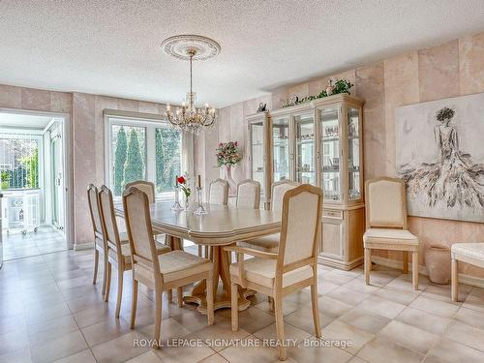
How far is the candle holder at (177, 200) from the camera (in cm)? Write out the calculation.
Endpoints: (176, 186), (176, 211)
Real size: about 27.9 cm
Apparent size = 211 - 186 = 25 px
Focal length: about 290 px
Distance = focal length * real size / apparent size = 290 * 27.9 / 25 = 323.6 cm
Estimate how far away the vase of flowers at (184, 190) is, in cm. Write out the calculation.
Endpoints: (176, 176), (188, 208)
Real size: about 37.1 cm
Apparent size = sqrt((188 - 176)^2 + (208 - 176)^2) = 34 px
Distance = focal length * real size / apparent size = 290 * 37.1 / 34 = 316.4 cm
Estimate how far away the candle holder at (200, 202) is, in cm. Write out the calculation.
Endpoints: (201, 187), (197, 215)
Real size: about 29.4 cm
Apparent size = sqrt((201 - 197)^2 + (215 - 187)^2) = 28 px
Distance = focal length * real size / apparent size = 290 * 29.4 / 28 = 304.5 cm
